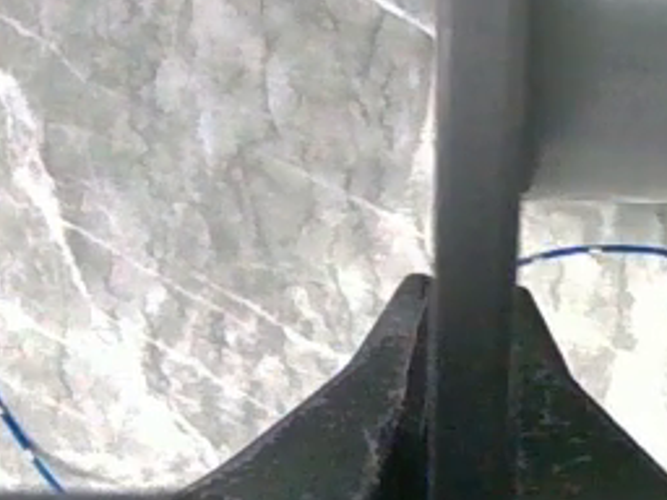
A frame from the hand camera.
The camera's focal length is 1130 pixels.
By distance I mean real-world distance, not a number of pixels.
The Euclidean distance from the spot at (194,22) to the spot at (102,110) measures 2.9cm.
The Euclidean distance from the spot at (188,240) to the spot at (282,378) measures 3.8cm.
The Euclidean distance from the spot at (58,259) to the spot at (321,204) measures 6.2cm.
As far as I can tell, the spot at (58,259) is 27.1cm from the camera.
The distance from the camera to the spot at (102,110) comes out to 26.1cm.
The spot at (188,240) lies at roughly 26.4cm from the camera.
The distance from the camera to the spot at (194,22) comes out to 25.3cm.
